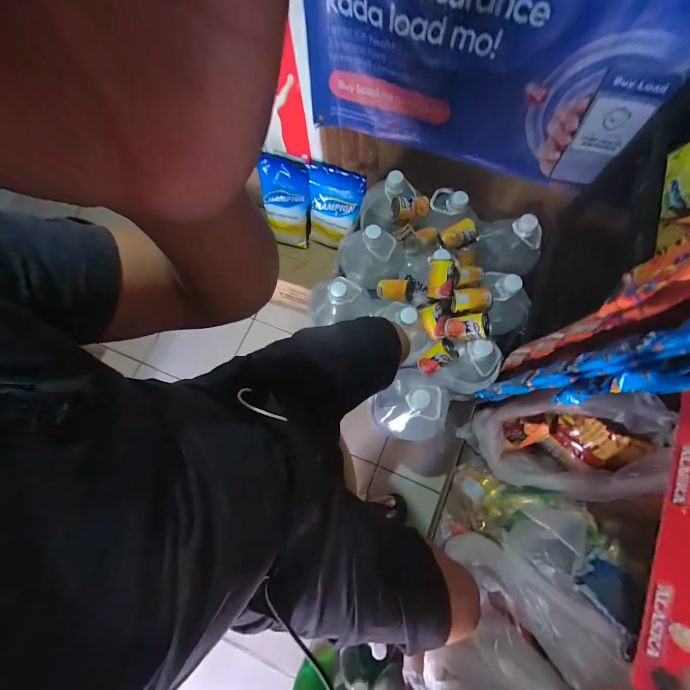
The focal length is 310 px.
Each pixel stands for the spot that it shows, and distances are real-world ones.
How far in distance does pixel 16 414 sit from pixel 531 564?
0.71 m

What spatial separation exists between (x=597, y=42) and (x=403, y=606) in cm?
91.0

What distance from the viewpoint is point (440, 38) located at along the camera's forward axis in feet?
1.96

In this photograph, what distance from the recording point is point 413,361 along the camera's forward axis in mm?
818

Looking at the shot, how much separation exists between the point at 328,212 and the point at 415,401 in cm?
74.2

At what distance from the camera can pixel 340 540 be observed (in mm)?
455

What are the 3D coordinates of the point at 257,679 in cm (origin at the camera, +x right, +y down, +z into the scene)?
(-22.7, 87.1, 81.6)

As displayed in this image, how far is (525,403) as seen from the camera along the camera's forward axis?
1.955 ft

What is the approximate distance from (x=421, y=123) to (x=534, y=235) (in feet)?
1.24

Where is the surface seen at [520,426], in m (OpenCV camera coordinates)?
(0.343, 0.158, 0.611)

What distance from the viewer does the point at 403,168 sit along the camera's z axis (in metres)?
0.84

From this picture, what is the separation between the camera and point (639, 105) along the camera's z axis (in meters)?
0.53

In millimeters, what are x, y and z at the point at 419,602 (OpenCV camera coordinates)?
(106, 369, 450)

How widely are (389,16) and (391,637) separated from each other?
1045 mm

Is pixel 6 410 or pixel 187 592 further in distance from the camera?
pixel 187 592

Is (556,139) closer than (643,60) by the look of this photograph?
No

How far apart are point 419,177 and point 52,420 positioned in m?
0.89

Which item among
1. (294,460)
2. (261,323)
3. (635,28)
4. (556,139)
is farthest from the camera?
(261,323)

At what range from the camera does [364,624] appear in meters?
0.43

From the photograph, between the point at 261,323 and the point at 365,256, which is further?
the point at 261,323

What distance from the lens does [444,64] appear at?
627 millimetres

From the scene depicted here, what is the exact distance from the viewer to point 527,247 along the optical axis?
800 millimetres

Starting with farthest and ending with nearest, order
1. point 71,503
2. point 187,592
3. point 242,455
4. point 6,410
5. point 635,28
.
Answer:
point 635,28, point 242,455, point 187,592, point 71,503, point 6,410
